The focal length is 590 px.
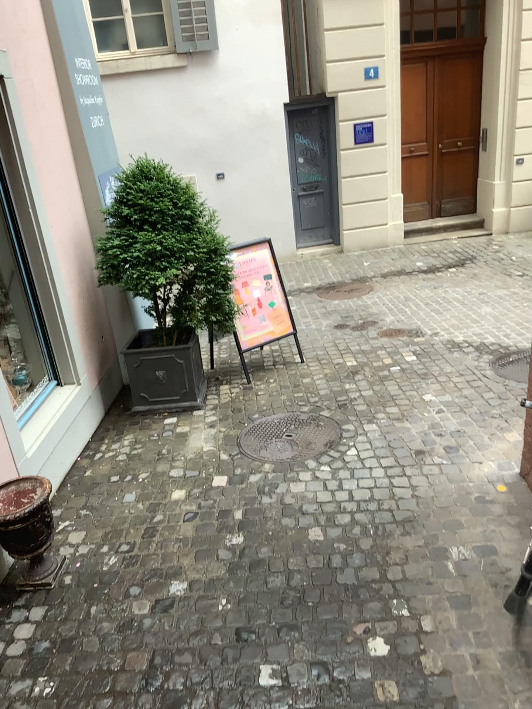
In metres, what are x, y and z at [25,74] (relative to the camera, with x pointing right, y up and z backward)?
(-1.57, 1.78, -3.87)

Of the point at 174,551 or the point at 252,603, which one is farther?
the point at 174,551

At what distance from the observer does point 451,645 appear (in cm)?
238

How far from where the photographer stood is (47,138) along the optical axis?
4043 mm

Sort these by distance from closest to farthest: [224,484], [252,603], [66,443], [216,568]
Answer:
[252,603], [216,568], [224,484], [66,443]

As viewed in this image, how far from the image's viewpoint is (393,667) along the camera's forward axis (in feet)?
7.60

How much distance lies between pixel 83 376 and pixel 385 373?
2329mm

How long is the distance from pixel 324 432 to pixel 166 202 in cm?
196

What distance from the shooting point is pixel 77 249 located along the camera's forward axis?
433 cm

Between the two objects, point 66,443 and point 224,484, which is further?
point 66,443

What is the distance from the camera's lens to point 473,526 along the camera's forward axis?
2973mm

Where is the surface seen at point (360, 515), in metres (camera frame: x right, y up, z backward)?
(0.51, -0.90, -3.15)

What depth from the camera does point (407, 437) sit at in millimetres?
3816

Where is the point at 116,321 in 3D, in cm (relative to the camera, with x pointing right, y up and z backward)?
(-124, 21, -496)

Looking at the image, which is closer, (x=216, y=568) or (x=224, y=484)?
(x=216, y=568)

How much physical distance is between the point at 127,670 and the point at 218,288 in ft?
9.34

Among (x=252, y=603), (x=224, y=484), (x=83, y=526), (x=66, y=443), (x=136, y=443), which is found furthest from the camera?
(x=136, y=443)

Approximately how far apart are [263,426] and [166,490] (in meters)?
0.92

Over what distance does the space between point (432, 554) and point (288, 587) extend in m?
0.71

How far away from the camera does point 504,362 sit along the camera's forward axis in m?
4.68

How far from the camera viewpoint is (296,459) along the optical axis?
373 cm

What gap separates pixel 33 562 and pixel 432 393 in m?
2.86

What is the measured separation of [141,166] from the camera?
4266mm
